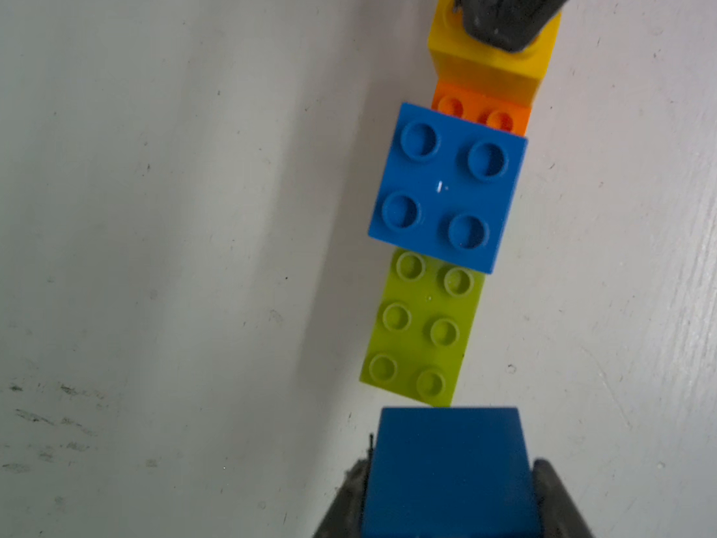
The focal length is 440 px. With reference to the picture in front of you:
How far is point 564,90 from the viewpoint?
0.571ft

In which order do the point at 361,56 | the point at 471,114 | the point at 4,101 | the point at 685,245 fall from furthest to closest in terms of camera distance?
1. the point at 4,101
2. the point at 361,56
3. the point at 685,245
4. the point at 471,114

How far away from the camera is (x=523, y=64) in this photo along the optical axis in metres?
0.111

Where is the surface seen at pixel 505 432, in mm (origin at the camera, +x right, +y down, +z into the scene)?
(31, 32, 90)

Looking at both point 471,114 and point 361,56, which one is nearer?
point 471,114

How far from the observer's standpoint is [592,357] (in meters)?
0.181

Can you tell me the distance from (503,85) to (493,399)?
0.131 m

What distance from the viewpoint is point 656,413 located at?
0.175 meters

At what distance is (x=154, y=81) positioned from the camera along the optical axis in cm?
22.9

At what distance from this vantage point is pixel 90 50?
0.778 ft

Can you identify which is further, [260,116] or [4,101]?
[4,101]

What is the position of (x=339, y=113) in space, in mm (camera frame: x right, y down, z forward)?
(-7, -68, 204)

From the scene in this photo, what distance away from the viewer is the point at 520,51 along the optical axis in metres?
0.108

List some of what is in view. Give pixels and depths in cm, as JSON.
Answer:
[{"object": "blue brick", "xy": [450, 499], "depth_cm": 8.0}]

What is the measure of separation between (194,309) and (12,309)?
95 mm

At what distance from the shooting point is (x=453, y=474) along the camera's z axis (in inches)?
3.29

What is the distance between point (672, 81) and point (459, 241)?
0.136 metres

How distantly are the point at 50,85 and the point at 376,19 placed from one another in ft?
0.534
